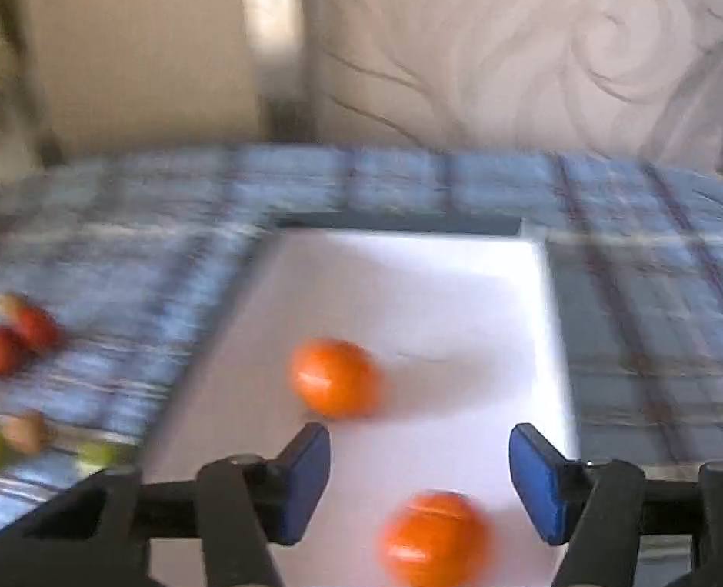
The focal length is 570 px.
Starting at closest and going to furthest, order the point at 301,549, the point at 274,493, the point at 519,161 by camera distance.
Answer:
the point at 274,493
the point at 301,549
the point at 519,161

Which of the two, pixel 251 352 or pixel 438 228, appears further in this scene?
pixel 438 228

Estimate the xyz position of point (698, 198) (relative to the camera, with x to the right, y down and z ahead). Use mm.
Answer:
(289, -84, 428)

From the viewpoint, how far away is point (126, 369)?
0.315 metres

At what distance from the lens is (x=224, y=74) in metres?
0.576

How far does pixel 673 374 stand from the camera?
274 mm

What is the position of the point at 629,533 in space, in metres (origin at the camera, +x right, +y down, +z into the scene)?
(0.035, 0.032, 0.066)

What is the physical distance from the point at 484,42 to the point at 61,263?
1.546ft

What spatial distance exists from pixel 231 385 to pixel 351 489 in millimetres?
89

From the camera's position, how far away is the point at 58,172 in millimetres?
549

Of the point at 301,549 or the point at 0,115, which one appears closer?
the point at 301,549

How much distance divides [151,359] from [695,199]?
438mm

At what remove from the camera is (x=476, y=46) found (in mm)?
569

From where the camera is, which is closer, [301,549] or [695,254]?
[301,549]

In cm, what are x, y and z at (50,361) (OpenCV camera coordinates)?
(-20.0, 4.2, 32.6)

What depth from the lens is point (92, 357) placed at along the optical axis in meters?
0.326

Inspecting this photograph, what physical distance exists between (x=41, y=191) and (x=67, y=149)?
5.89 inches

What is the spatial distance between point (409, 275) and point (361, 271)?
3.1cm

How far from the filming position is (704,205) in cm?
41.9

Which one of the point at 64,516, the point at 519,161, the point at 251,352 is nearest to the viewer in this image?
the point at 64,516

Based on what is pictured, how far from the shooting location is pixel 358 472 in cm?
24.0

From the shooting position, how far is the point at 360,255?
0.368 m

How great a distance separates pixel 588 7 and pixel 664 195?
240mm
